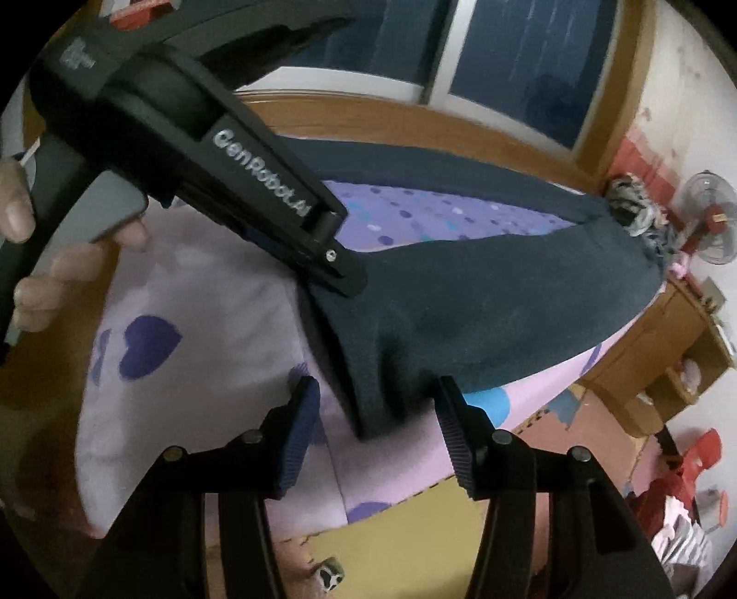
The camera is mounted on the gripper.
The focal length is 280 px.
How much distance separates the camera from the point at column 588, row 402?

1120 millimetres

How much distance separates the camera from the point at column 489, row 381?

134 millimetres

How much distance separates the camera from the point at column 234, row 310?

142 millimetres

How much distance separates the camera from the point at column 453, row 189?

334 millimetres

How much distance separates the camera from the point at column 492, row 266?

206 millimetres

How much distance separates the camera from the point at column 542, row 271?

225 millimetres

